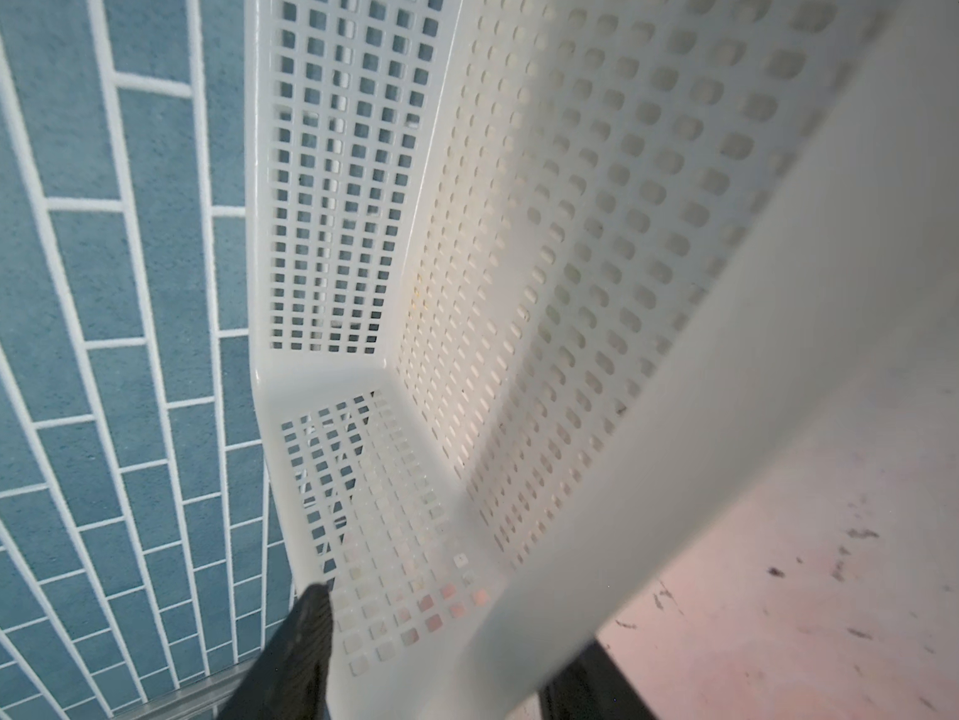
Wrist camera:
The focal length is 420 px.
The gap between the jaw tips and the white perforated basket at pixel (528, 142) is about 18.2cm.
